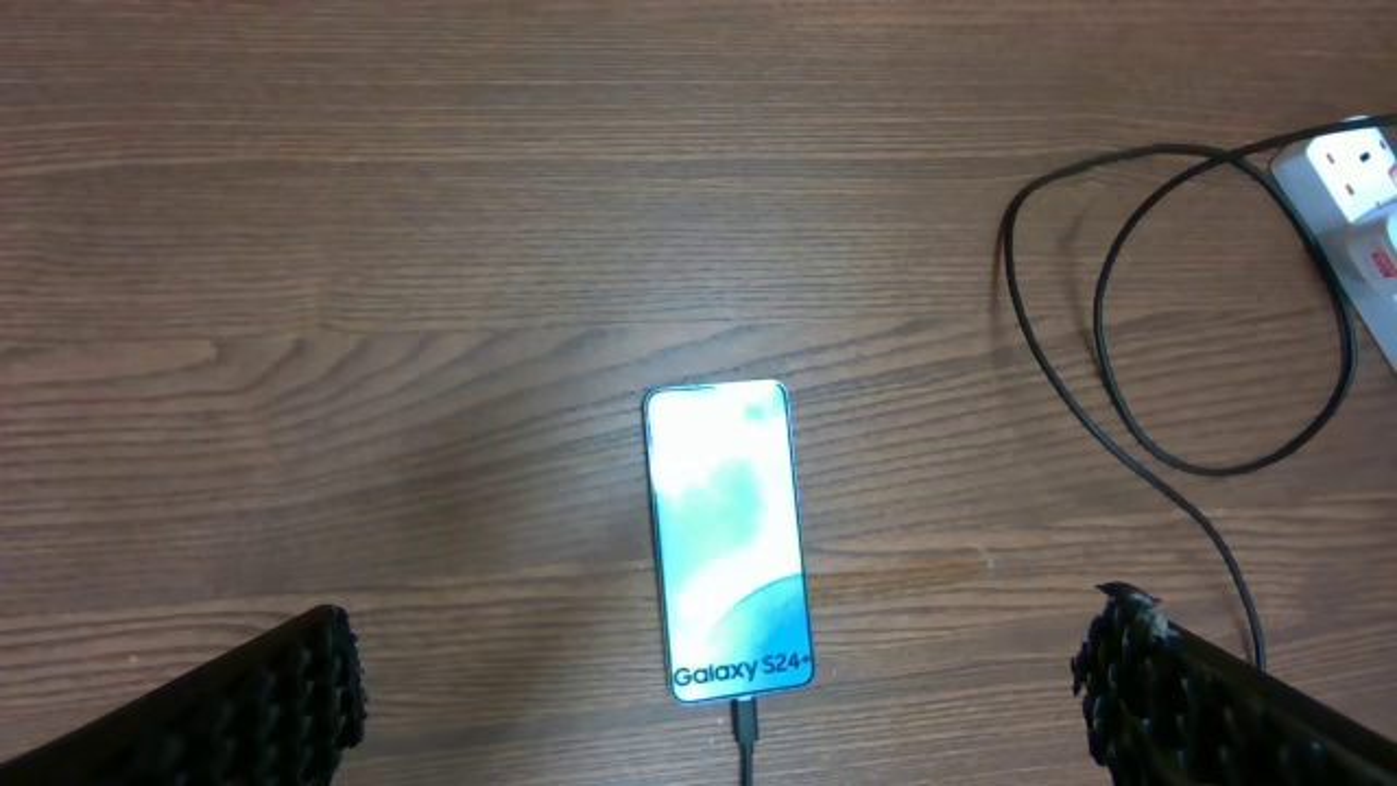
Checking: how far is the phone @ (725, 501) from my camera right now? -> 36.4 centimetres from the camera.
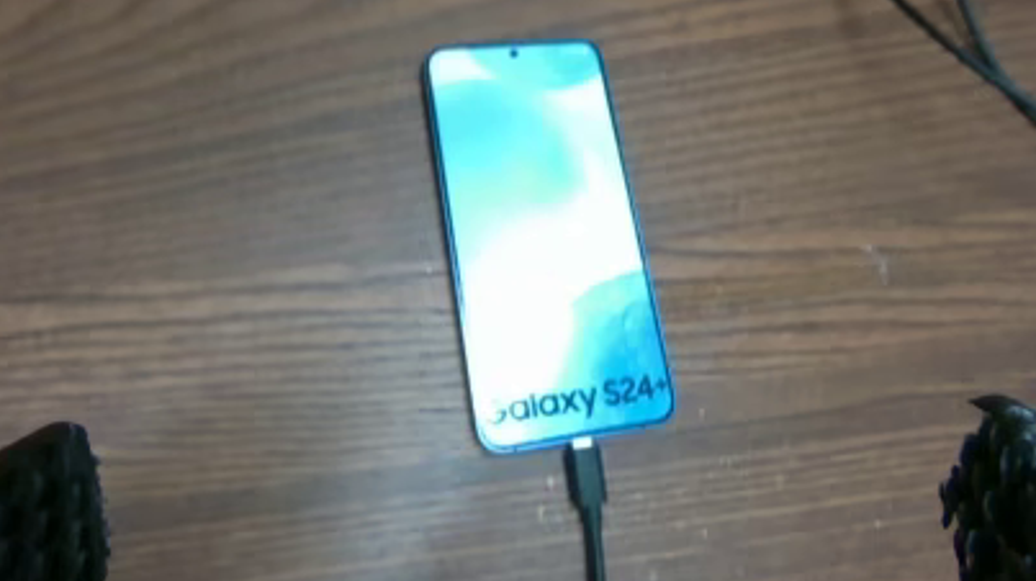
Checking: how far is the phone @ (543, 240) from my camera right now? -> 32.0 centimetres from the camera.
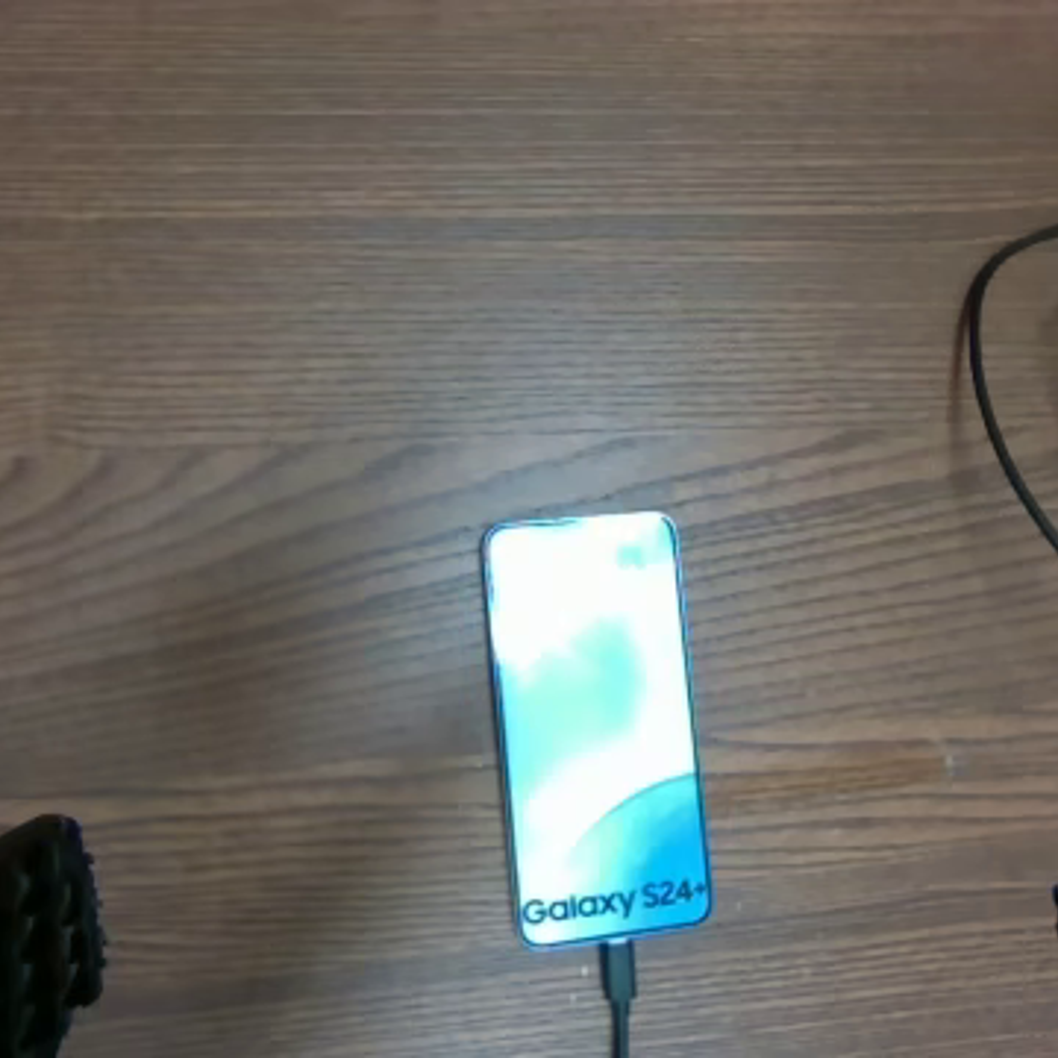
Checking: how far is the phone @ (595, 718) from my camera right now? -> 36.2 centimetres from the camera.
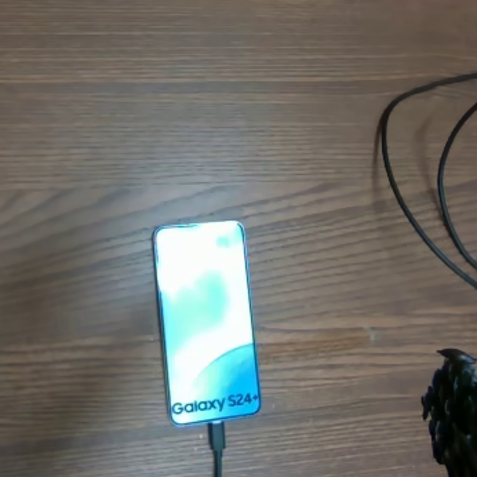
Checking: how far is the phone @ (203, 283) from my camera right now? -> 36.5 centimetres from the camera.
